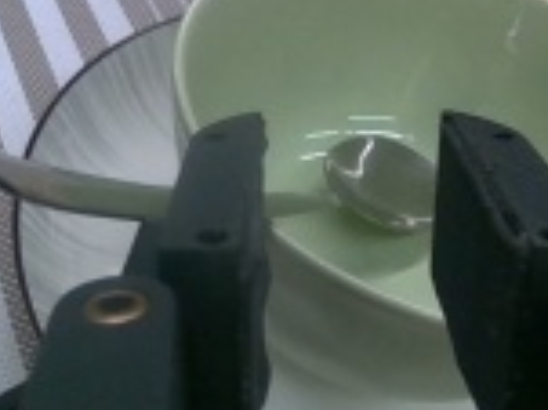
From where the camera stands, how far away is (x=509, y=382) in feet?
0.26

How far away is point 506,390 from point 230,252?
3.1cm

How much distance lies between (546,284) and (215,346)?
0.03 m

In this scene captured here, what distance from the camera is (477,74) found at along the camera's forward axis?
0.22 m

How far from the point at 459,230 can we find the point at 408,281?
132 mm

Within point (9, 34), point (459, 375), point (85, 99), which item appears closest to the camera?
point (459, 375)

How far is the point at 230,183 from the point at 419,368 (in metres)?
0.08

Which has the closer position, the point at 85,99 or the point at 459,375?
the point at 459,375

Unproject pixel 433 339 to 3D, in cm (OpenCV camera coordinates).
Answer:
(2.8, 2.3, 14.0)

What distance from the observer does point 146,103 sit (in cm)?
23.3

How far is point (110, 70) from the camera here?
225 mm

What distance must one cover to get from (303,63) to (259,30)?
0.064ft

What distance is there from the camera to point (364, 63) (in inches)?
8.83

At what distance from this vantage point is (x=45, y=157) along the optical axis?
0.655 ft

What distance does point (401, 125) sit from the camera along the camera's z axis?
232mm

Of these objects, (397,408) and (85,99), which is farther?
(85,99)

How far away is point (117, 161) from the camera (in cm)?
22.3

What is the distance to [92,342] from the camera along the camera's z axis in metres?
0.07

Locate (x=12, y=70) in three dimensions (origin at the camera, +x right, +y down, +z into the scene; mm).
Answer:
(-87, -45, 259)

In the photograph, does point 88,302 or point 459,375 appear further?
point 459,375

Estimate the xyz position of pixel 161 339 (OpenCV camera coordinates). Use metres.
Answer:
(-0.009, 0.011, 0.065)

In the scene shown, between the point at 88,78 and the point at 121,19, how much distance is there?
0.255 ft

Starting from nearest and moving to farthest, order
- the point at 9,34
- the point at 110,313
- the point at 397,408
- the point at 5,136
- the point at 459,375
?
the point at 110,313 → the point at 459,375 → the point at 397,408 → the point at 5,136 → the point at 9,34
